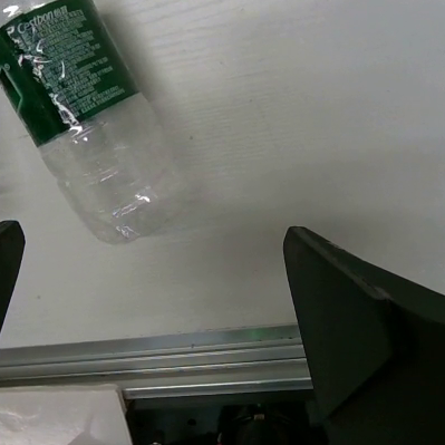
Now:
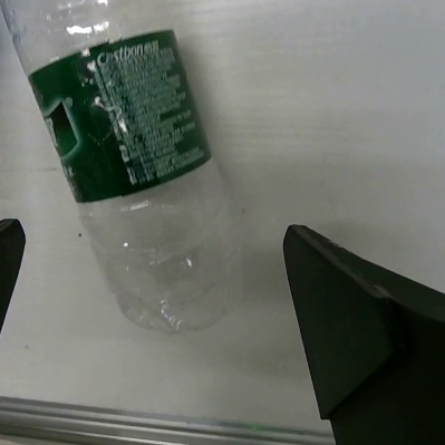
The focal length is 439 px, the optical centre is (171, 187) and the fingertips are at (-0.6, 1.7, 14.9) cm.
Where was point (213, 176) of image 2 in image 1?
[142, 108]
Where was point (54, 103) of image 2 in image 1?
out of view
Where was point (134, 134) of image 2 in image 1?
[57, 82]
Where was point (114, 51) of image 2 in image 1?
[29, 20]
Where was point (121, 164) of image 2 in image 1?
[52, 108]
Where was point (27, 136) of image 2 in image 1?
[3, 111]
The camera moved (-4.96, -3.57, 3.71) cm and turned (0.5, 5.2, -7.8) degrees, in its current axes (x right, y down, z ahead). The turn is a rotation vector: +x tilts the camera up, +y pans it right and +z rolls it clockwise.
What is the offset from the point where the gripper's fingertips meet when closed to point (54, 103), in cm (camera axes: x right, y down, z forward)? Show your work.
Same point in image 1: out of view, so can't triangulate
Depth by eye: about 16.2 cm
Right of the camera = (x - centre x) * depth / focal length = (54 - 171) * 16.2 / 439 = -4.3 cm
Down from the camera = (y - centre y) * depth / focal length = (103 - 187) * 16.2 / 439 = -3.1 cm
Offset = (right, down, depth) - fingertips = (-4.3, -3.1, 16.2) - (-0.6, 1.7, 14.9) = (-3.7, -4.8, 1.3) cm
Between the fingers? no
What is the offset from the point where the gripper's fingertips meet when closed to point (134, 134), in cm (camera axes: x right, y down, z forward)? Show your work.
Same point in image 1: (57, 82)
Lens distortion: small
Without the rotation = (57, 82) rotated by (-0.5, -5.2, 7.8) degrees = (29, 66)
Parallax in x = 29 - 134 = -105 px
Pixels from centre = 29 - 171 = -142 px
Depth = (focal length * move right - pixels from centre * move ahead) / parallax = (439 * (-4.96) - (-142) * 3.71) / (-105) = (-2177.44 - (-526.82)) / (-105) = -1650.62 / (-105) = 15.7 cm
Right of the camera = (x - centre x) * depth / focal length = (134 - 171) * 15.7 / 439 = -1.3 cm
Down from the camera = (y - centre y) * depth / focal length = (134 - 187) * 15.7 / 439 = -1.9 cm
Offset = (right, down, depth) - fingertips = (-1.3, -1.9, 15.7) - (-0.6, 1.7, 14.9) = (-0.7, -3.6, 0.8) cm
Between the fingers? no
